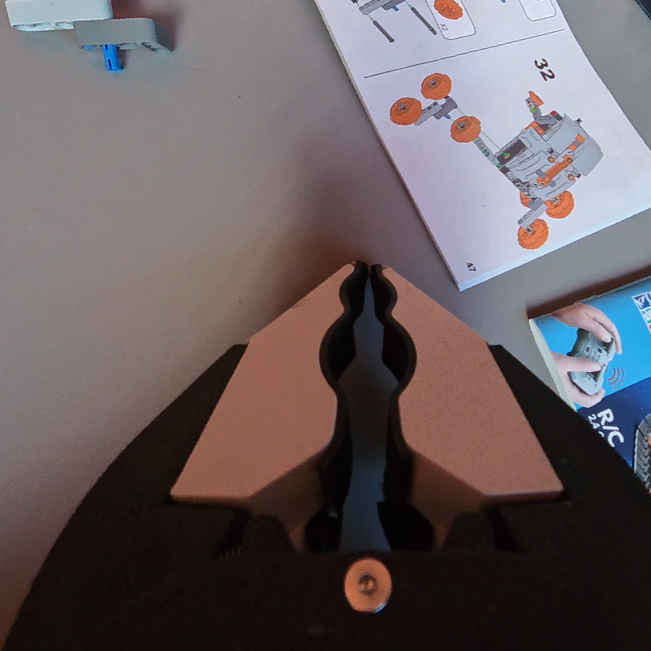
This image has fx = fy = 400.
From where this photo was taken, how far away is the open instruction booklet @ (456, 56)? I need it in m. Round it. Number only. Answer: 0.18
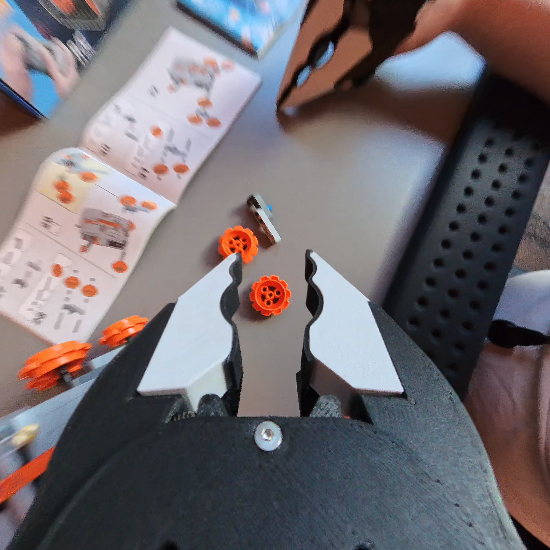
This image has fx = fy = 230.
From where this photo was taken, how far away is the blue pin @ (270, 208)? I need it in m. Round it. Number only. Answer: 0.25
